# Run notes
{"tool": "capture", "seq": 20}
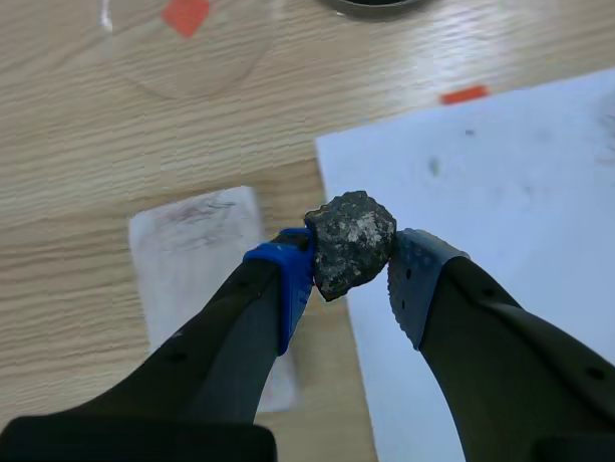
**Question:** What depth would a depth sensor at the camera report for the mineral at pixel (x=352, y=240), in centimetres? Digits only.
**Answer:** 11.5

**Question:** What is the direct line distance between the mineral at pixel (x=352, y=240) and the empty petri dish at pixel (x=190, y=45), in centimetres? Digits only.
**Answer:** 14.1

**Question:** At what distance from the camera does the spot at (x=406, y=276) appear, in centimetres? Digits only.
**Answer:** 12.0

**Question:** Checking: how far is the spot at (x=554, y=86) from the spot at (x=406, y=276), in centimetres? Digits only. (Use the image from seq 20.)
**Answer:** 12.3

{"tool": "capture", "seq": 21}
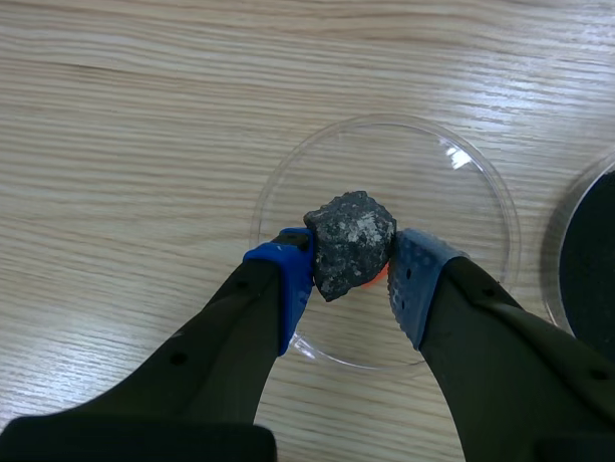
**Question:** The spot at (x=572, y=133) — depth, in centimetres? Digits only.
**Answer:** 13.5

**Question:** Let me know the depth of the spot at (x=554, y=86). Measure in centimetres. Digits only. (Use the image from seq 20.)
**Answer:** 17.3

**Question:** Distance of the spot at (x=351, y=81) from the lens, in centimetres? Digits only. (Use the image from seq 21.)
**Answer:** 14.4

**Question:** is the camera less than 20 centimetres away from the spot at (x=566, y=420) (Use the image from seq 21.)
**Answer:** yes

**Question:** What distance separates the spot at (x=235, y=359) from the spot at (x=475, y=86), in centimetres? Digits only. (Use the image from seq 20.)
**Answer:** 16.0

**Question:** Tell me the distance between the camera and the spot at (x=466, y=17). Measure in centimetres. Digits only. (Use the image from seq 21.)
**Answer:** 13.9

